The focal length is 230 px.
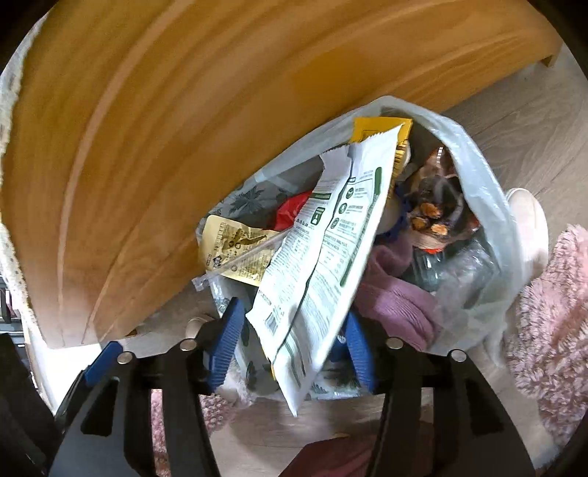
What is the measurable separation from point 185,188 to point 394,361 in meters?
0.141

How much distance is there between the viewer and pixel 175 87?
65mm

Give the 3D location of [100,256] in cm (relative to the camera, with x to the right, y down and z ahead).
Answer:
(-15.7, 1.1, 13.7)

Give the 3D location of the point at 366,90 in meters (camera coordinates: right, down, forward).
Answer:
(0.046, -0.093, 0.110)

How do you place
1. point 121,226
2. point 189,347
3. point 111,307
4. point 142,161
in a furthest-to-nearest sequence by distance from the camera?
1. point 111,307
2. point 121,226
3. point 142,161
4. point 189,347

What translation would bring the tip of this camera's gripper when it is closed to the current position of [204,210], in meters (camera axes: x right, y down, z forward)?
(-0.068, -0.061, 0.034)

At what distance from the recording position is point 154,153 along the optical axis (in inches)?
3.55

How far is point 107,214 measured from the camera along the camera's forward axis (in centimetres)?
10.6

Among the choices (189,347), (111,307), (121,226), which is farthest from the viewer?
(111,307)

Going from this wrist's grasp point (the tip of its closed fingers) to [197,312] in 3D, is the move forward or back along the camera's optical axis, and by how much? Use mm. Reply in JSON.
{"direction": "forward", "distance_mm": 372}

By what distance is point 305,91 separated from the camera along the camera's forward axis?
98mm

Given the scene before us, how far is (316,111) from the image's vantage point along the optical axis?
0.116m

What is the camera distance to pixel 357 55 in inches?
3.21

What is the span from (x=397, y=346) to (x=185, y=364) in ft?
0.237

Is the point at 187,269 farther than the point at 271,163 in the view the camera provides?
Yes

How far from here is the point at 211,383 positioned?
6.2cm

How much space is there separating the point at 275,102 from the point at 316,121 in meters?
0.035

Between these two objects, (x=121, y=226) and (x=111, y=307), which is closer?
(x=121, y=226)

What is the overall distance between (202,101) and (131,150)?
1.61 inches

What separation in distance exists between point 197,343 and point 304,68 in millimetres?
128

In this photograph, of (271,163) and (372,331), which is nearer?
(372,331)

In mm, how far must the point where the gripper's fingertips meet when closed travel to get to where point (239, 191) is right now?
88

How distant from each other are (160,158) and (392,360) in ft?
0.438

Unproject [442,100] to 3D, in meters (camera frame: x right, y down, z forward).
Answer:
(0.137, -0.130, 0.141)

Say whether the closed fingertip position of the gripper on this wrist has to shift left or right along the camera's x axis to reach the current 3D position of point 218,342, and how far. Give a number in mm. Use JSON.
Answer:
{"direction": "left", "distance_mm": 30}

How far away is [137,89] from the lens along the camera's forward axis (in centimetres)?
5.6

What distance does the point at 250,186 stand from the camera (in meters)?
0.154
